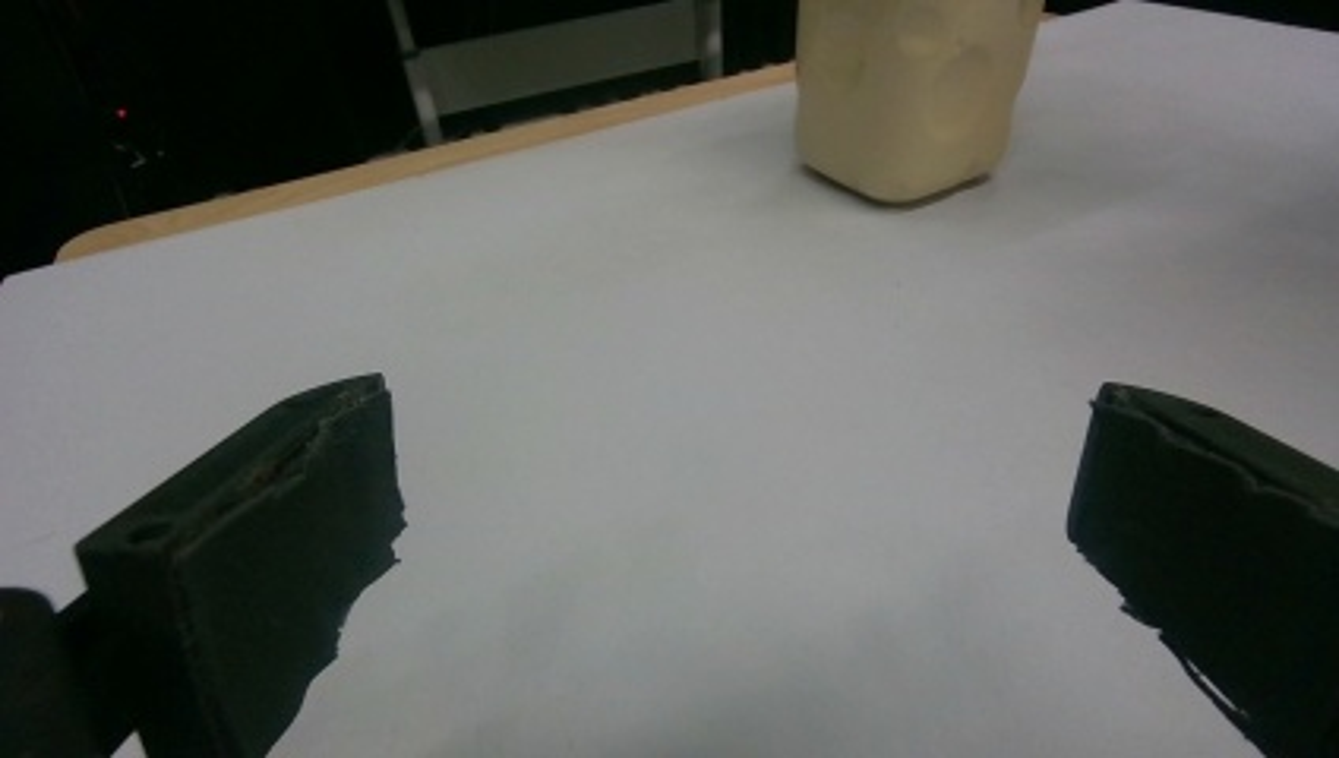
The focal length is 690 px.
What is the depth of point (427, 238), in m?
0.330
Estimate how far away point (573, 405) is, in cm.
23.0
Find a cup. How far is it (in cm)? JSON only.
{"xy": [907, 96], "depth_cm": 28.3}
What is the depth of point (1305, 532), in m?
0.061
